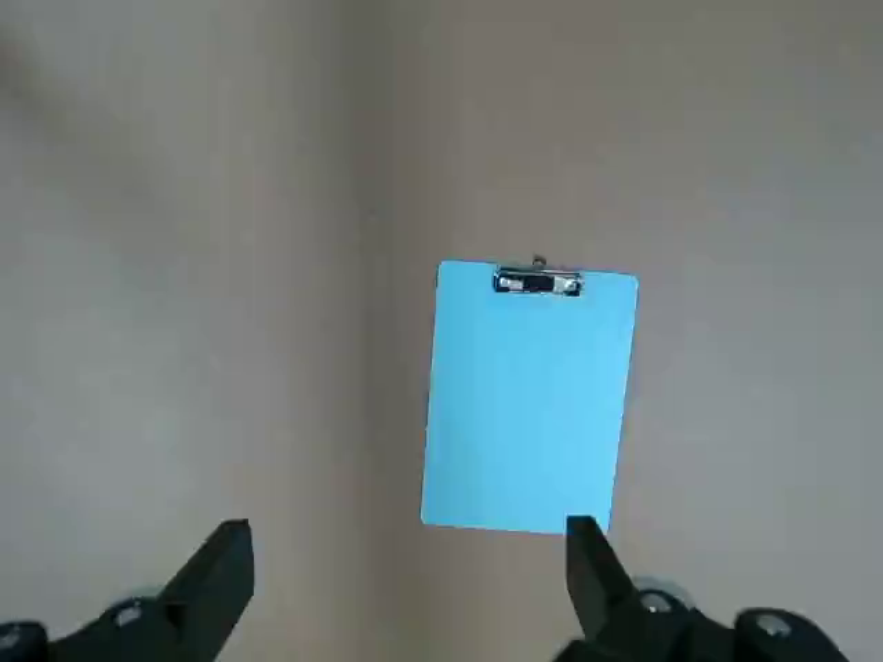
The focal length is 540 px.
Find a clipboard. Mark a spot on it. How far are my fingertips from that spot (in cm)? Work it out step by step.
Where the fingertips would meet: at (414, 520), depth ≈ 15.6 cm
Clipboard: at (531, 341), depth ≈ 60.2 cm
Ahead = object depth - fingertip depth = 60.2 - 15.6 = 44.6 cm
Right of the fingertips ≈ 10.8 cm
Down from the fingertips ≈ -4.6 cm
Straight-line distance = sqrt(ahead^2 + right^2 + down^2) = sqrt(44.6^2 + 10.8^2 + (-4.6)^2) = 46.1 cm
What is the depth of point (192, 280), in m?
0.592
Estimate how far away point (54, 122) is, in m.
0.571
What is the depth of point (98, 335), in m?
0.601
